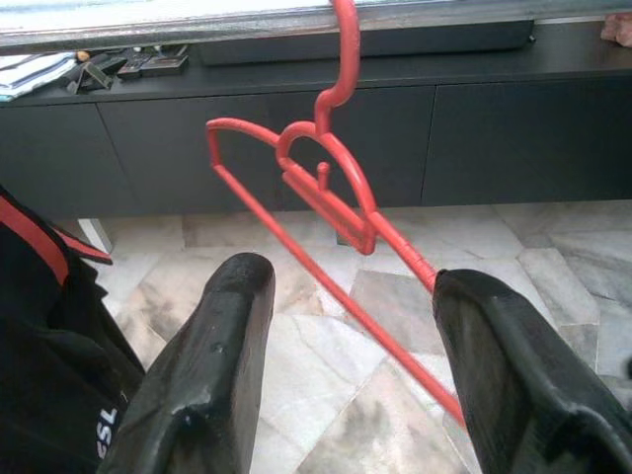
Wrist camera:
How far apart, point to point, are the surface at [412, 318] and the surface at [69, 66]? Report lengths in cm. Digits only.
104
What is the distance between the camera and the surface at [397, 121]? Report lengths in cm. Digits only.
88
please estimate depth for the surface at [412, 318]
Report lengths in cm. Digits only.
101
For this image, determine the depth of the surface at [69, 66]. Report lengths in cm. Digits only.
97
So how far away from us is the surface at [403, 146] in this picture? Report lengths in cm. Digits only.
92
